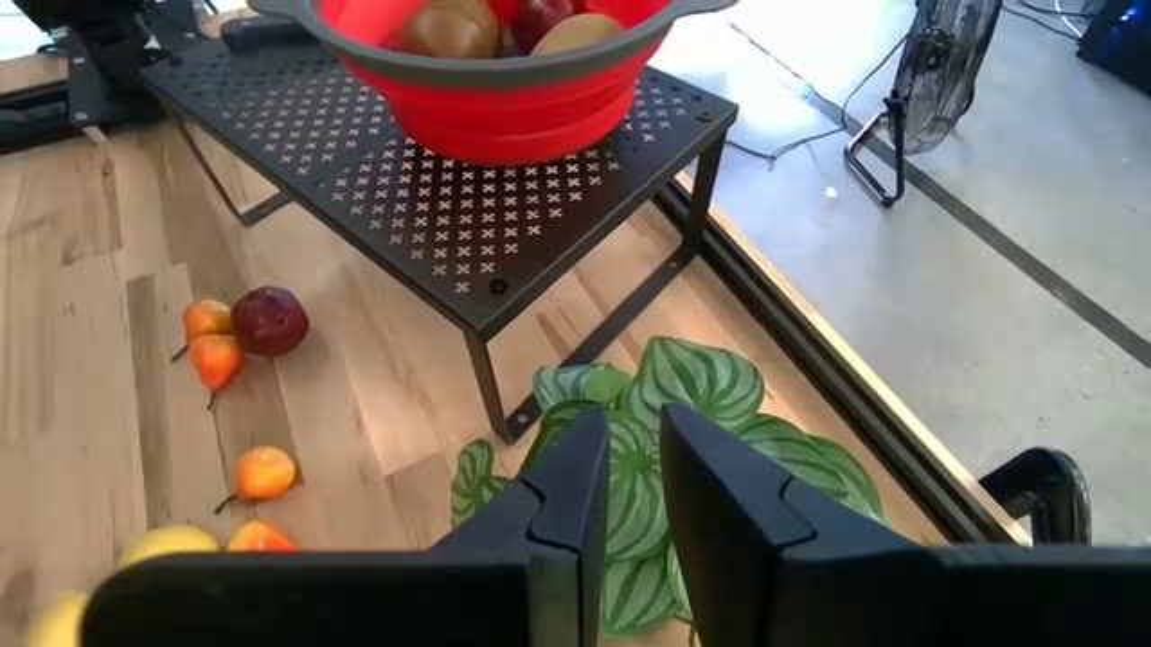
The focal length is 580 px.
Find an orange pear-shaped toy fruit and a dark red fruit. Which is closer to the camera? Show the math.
Orange pear-shaped toy fruit: pixel (265, 469), depth ≈ 33.7 cm
Dark red fruit: pixel (270, 317), depth ≈ 38.2 cm
Comparison: 33.7 < 38.2
Closer: orange pear-shaped toy fruit
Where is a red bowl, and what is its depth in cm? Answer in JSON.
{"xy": [500, 110], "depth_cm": 25.5}
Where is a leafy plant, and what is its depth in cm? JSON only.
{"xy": [702, 376], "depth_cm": 23.9}
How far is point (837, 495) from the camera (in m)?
0.214
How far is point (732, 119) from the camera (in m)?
0.356
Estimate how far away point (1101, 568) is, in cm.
3.4
